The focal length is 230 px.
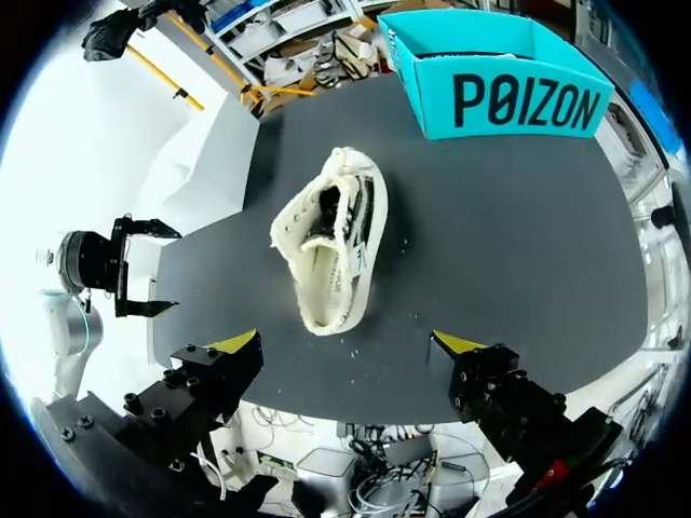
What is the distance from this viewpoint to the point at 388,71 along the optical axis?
4.136 ft

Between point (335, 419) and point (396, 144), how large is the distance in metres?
0.437

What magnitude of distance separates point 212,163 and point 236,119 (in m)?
0.165

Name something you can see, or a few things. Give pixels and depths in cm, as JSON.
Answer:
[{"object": "shoe", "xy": [333, 243], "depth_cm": 24.3}]

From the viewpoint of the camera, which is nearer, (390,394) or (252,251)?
(390,394)

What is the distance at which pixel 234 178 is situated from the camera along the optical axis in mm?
416

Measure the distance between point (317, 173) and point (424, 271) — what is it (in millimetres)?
247

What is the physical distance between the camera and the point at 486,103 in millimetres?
226

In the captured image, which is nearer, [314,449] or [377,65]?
[314,449]

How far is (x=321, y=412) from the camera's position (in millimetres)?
270

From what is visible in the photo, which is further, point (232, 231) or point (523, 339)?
point (232, 231)

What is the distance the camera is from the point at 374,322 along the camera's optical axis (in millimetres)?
283

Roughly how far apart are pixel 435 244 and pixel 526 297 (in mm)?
145

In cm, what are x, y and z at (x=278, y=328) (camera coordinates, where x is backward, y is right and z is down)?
(-32.8, -10.6, 11.1)

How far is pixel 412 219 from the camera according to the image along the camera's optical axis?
0.986 ft

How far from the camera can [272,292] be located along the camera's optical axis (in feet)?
1.140

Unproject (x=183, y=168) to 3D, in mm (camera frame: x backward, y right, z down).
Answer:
(-607, -579, -309)

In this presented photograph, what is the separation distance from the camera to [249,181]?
1.471ft
